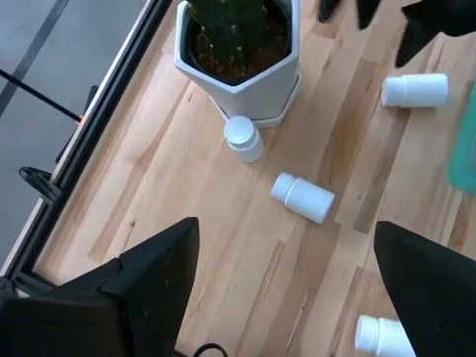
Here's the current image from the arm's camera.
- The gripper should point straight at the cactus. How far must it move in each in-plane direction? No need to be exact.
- Left 0.04 meters, then up 0.09 meters.
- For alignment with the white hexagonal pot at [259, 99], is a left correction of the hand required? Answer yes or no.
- Yes.
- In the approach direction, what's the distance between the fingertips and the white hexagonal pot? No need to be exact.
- 0.27 meters.
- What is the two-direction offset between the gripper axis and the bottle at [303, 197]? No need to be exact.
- Right 0.04 meters, then down 0.09 meters.
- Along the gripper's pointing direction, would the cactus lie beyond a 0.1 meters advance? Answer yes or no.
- Yes.
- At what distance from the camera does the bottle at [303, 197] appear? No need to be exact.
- 0.38 meters.
